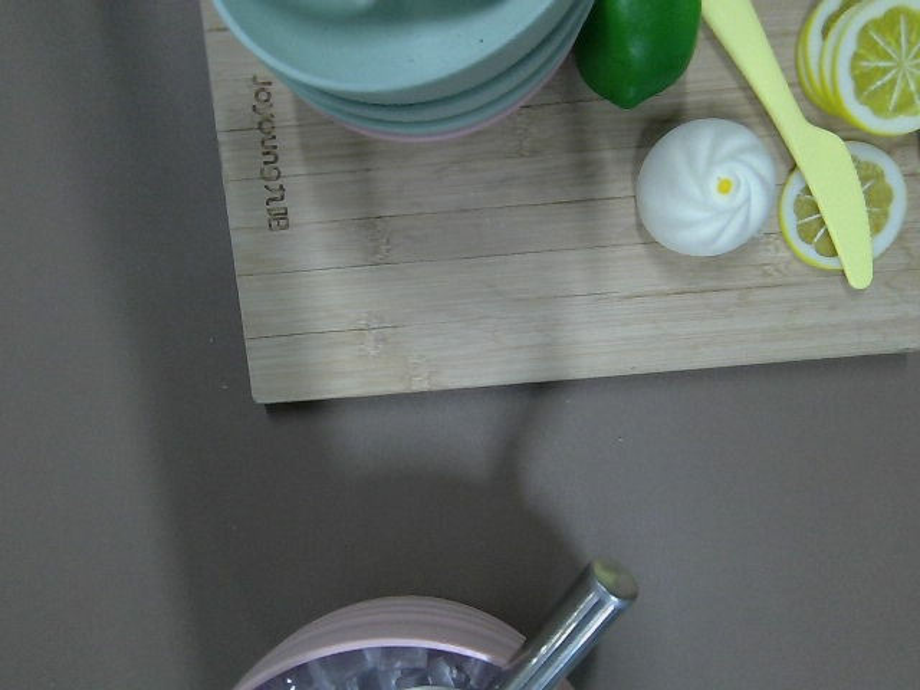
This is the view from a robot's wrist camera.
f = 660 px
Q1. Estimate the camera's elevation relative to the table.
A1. It's 33.8 cm up.

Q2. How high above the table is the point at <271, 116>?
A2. Its height is 1.6 cm.

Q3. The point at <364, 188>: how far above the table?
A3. Its height is 1.6 cm.

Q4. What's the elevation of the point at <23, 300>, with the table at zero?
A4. It's 0.0 cm up.

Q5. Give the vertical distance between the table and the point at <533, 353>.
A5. It's 1.5 cm up.

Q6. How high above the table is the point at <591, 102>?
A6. Its height is 1.6 cm.

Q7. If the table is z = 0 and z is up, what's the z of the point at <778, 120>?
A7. It's 2.1 cm up.

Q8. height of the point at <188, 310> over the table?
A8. It's 0.0 cm up.

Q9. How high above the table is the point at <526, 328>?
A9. It's 1.5 cm up.

